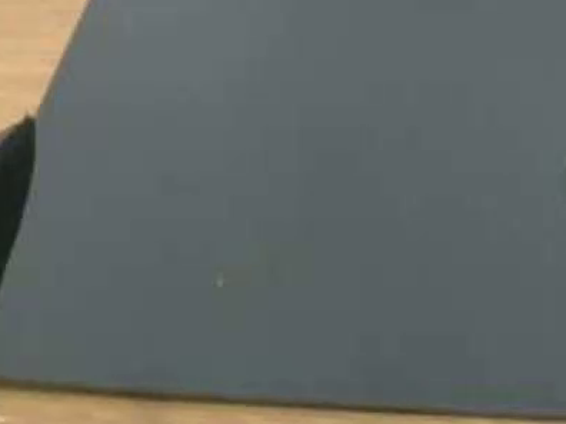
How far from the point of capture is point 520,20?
373mm

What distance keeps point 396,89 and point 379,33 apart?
0.161 feet

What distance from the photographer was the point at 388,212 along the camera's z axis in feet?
0.792

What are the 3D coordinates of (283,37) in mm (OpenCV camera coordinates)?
(0, -64, 335)

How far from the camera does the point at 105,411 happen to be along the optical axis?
0.178 m

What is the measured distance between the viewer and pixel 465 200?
9.81 inches

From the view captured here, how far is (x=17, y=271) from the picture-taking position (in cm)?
20.3

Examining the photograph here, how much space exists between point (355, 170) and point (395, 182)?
0.015 metres

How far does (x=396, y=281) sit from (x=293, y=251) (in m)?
0.033

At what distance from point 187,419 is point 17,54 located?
0.598 feet

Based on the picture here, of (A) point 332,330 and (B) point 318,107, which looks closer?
(A) point 332,330

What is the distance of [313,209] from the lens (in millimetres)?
239

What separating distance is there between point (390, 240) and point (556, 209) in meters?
0.065

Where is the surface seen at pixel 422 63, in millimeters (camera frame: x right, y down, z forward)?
(65, -53, 325)

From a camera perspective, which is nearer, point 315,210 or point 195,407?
point 195,407

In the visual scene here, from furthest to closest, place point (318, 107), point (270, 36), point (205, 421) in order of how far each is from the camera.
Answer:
point (270, 36) → point (318, 107) → point (205, 421)

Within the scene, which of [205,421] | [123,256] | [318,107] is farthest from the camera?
[318,107]

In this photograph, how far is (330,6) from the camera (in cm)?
36.6

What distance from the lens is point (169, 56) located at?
0.311m

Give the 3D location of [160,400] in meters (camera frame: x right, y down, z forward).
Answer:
(-0.032, 0.037, 0.181)

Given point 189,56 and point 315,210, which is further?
point 189,56

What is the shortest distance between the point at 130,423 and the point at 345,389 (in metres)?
0.056

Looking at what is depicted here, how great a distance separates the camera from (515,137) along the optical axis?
0.282 metres
